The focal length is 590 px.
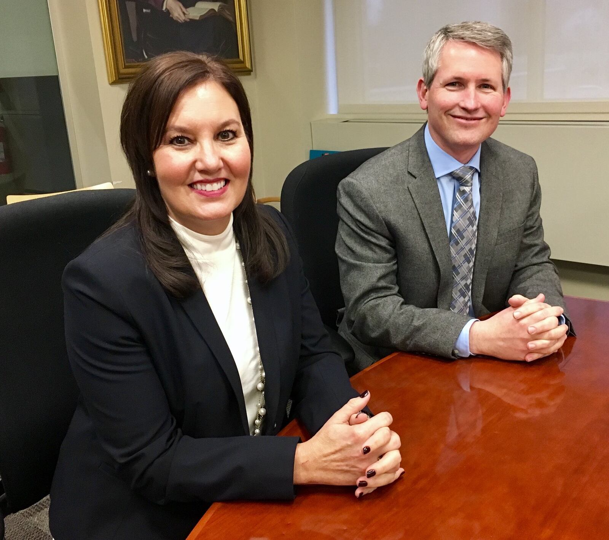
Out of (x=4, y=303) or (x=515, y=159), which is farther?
(x=515, y=159)

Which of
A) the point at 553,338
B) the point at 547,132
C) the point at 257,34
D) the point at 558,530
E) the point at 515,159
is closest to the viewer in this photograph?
the point at 558,530

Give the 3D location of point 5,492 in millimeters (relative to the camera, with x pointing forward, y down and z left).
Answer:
(1196, 452, 606)

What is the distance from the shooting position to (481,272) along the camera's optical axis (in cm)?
165

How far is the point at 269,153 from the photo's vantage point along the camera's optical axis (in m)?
3.93

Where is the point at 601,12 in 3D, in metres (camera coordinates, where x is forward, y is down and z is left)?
(2.48, -1.09, -1.25)

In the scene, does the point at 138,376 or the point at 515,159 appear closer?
the point at 138,376

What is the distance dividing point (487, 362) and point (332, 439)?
0.50 meters

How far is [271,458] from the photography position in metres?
0.95

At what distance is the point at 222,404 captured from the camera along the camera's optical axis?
112 cm

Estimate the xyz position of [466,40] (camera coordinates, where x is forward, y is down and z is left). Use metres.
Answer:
(1.57, -0.61, -0.43)

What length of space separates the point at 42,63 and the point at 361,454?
2924 mm

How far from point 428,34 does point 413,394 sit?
2.52 meters

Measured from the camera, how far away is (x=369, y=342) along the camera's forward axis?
1565 mm

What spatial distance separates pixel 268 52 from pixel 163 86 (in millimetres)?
2854

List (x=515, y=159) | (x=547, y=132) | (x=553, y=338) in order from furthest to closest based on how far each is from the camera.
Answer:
(x=547, y=132)
(x=515, y=159)
(x=553, y=338)

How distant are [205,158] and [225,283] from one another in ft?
0.84

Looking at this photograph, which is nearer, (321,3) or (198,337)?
(198,337)

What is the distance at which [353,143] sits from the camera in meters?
3.35

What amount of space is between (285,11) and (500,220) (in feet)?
7.84

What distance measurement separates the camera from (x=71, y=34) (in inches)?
119

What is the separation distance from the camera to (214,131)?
1079 mm

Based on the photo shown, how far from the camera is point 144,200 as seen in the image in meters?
1.13
